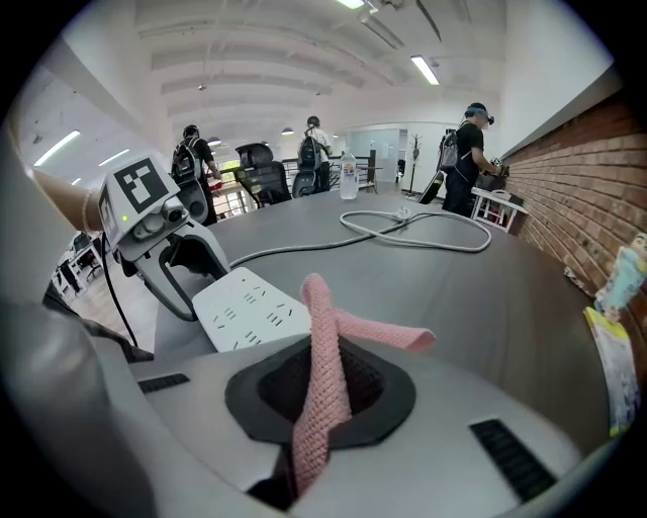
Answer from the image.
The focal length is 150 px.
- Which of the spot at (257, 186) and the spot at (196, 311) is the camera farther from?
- The spot at (257, 186)
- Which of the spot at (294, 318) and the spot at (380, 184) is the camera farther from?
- The spot at (380, 184)
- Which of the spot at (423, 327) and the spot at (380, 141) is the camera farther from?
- The spot at (380, 141)
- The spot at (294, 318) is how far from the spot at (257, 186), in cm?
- 137.4 cm
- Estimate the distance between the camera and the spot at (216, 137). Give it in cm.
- 339.2 cm
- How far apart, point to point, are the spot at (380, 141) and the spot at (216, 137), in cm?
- 538.9 cm
